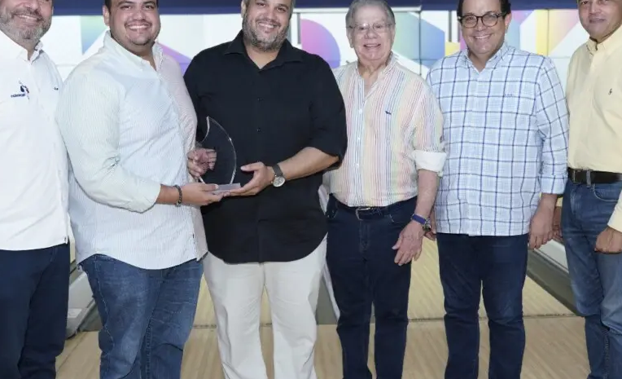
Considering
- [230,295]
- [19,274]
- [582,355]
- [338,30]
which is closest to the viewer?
[19,274]

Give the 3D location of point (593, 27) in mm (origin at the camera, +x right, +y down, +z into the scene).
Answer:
(843, -484, 2215)

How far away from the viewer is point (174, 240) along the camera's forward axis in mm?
2091

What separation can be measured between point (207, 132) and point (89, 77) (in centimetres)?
39

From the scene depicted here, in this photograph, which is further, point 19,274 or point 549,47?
point 549,47

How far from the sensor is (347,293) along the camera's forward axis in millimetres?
2508

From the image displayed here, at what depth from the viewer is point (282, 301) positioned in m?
2.33

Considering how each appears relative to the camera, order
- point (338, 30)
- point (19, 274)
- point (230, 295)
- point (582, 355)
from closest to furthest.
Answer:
point (19, 274), point (230, 295), point (582, 355), point (338, 30)

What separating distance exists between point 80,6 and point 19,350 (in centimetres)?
735

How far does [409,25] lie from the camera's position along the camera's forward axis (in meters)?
9.27

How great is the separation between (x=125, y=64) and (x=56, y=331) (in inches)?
31.7

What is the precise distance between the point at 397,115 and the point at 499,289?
2.17 ft

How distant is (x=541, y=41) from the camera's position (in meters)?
9.65

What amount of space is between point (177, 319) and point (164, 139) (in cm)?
55

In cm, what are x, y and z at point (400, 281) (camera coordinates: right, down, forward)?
(30, 31, 246)

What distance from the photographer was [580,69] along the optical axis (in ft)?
7.70

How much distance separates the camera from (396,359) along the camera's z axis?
8.30ft

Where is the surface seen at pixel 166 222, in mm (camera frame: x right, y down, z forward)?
(-413, 93, 2072)

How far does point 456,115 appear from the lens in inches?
93.7

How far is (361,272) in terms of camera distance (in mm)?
2474

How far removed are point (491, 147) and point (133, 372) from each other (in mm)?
1303

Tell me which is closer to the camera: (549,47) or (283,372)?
(283,372)

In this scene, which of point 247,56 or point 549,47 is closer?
point 247,56
